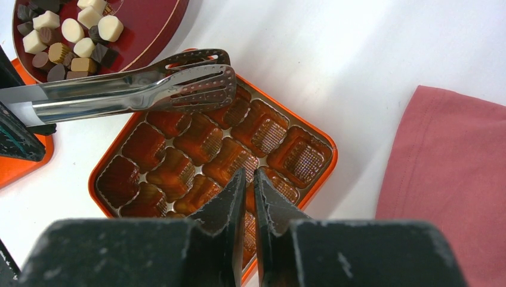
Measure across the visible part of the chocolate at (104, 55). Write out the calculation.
True span ≈ 3.0 cm
Endpoints: (93, 50), (114, 61)
Apparent span = sqrt((114 - 93)^2 + (61 - 50)^2) = 24 px
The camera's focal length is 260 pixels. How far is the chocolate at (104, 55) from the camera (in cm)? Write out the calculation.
Depth = focal length * true span / apparent span = 260 * 3.0 / 24 = 32.5 cm
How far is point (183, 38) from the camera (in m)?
0.329
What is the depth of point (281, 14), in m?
0.296
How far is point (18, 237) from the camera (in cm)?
34.8
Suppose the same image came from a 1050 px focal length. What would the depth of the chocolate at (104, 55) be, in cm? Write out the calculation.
Depth = focal length * true span / apparent span = 1050 * 3.0 / 24 = 131.2 cm
